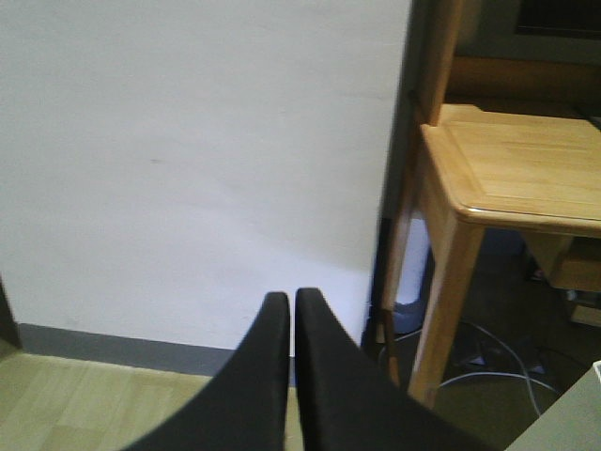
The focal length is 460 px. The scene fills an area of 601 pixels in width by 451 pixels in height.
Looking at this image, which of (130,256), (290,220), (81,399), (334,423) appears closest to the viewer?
(334,423)

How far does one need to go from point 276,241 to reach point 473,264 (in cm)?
44.8

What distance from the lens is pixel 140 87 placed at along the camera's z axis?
33.47 inches

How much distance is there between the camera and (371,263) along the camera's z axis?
981mm

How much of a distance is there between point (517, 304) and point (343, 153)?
1007 millimetres

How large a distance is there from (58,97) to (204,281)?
48.1cm

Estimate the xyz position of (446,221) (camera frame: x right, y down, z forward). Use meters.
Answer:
(0.210, 0.021, 0.633)

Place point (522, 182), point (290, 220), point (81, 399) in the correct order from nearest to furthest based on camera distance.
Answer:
1. point (522, 182)
2. point (290, 220)
3. point (81, 399)

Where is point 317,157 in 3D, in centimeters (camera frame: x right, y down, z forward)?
(5.0, -9.1, 87.7)

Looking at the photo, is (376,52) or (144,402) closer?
(376,52)

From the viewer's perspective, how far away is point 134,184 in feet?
3.137

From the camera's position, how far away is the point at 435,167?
2.302 ft

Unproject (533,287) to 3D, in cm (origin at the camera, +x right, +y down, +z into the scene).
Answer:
(82.4, 28.0, 159.8)

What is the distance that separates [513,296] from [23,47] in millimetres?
1526

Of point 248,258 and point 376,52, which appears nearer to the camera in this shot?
point 376,52

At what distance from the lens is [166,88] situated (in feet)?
2.771

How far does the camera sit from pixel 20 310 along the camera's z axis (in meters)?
1.192

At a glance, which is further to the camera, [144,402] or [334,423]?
[144,402]

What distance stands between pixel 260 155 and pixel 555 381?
1.026m

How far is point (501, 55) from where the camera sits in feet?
3.282

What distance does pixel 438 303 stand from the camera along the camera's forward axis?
692 mm

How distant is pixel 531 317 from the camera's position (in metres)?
1.478

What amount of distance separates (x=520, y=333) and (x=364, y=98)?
1.003m
